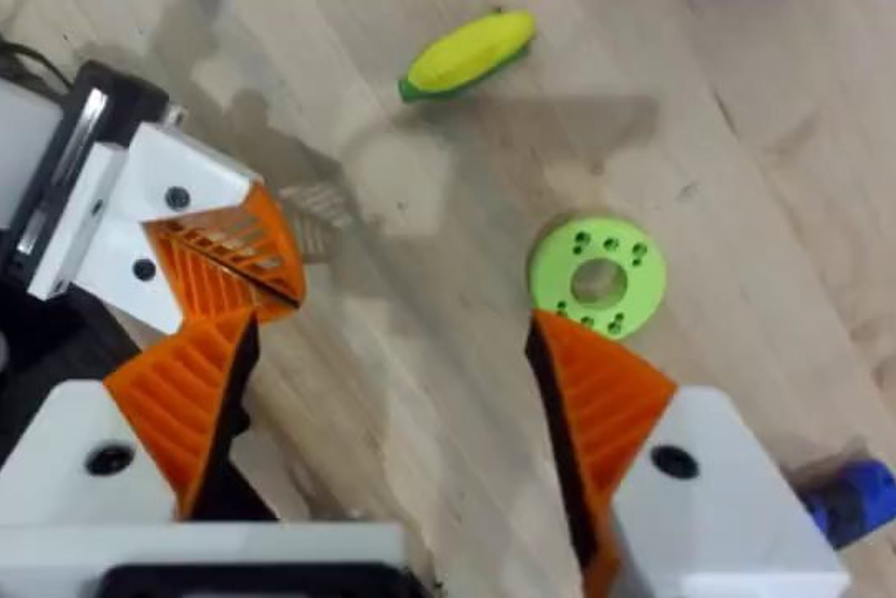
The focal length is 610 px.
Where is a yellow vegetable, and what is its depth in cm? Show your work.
Position in the image: (468, 53)
Opposite edges: (453, 31), (481, 80)
Size in pixels = √((481 - 453)² + (80 - 31)²) = 56 px
Actual size ≈ 3.4 cm
Distance from the camera = focal length · actual size / size in pixels = 610 · 3.4 / 56 = 37.0 cm
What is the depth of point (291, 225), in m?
0.44
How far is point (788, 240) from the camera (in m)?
0.41
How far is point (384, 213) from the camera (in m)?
0.43
